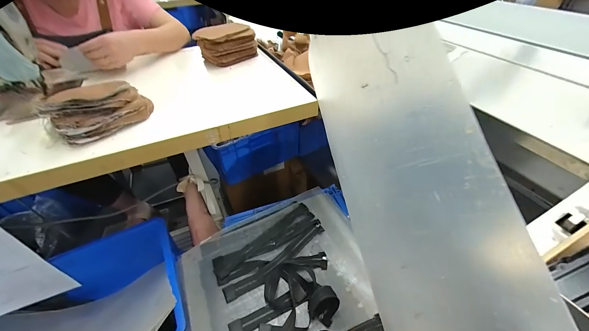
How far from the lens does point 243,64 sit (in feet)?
2.40

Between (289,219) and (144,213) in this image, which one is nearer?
(289,219)

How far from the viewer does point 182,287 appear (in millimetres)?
606

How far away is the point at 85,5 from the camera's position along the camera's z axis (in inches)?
32.41

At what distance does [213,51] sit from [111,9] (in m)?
0.47

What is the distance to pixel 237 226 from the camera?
2.364 feet

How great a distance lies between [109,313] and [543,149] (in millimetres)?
1084

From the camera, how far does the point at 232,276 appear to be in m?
0.60

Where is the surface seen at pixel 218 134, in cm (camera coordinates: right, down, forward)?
(-15.2, -6.2, 49.8)

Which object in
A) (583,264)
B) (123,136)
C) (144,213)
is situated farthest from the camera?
(144,213)

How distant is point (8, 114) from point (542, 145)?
1099 millimetres

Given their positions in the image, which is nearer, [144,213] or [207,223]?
[207,223]

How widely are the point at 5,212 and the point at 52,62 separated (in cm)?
54.8

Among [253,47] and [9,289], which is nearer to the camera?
[9,289]

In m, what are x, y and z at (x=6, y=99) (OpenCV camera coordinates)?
(-0.676, -0.155, 0.586)

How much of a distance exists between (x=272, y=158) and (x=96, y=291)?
28.94 inches

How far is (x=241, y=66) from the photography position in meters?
0.73

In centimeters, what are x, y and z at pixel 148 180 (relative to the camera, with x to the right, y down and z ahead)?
(-90.2, 9.5, 153.8)

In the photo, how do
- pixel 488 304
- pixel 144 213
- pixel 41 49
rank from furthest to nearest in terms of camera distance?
1. pixel 144 213
2. pixel 41 49
3. pixel 488 304

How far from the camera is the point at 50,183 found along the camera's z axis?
0.42m

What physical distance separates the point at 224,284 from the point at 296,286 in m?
0.17

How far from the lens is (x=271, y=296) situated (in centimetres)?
54.6

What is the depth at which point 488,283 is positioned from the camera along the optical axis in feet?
0.61
